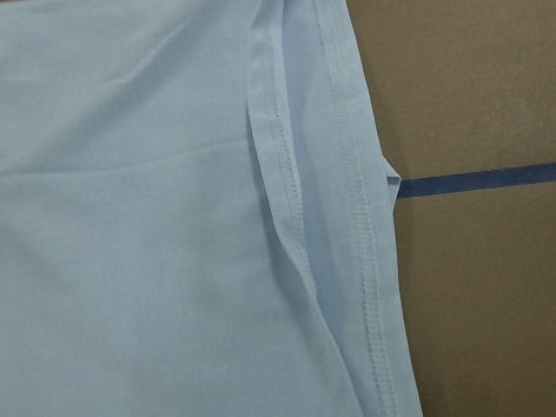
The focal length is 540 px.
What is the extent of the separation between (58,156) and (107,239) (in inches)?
2.92

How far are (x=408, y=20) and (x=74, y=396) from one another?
0.280 metres

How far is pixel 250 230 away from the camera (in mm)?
295

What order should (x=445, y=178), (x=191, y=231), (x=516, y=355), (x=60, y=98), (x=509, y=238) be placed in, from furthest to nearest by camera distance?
(x=60, y=98) > (x=191, y=231) > (x=445, y=178) > (x=509, y=238) > (x=516, y=355)

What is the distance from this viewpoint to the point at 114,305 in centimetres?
30.0

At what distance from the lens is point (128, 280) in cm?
30.3

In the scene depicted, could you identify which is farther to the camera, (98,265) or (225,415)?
(98,265)

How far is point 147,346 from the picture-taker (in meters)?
0.285

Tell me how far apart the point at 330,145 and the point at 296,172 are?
0.024 m

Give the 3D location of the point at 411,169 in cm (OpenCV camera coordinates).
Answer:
(7.1, -2.1, 28.5)

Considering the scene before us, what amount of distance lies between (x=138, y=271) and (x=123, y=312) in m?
0.023

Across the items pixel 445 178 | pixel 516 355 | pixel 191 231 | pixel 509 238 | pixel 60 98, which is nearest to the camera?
pixel 516 355

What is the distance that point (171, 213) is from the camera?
0.313 m

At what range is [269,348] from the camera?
10.50 inches

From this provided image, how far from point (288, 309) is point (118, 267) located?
0.335ft

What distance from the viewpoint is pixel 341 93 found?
0.314 m

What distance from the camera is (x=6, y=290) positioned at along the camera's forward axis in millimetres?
323

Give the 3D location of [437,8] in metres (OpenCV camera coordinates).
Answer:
(0.096, -0.120, 0.321)

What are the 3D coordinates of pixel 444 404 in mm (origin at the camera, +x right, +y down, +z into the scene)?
(74, 87, 237)

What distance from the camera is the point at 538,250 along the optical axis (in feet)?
0.821

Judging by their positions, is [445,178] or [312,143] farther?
[312,143]

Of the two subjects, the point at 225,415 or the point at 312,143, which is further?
the point at 312,143

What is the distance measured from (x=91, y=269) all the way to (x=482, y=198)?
0.215 m
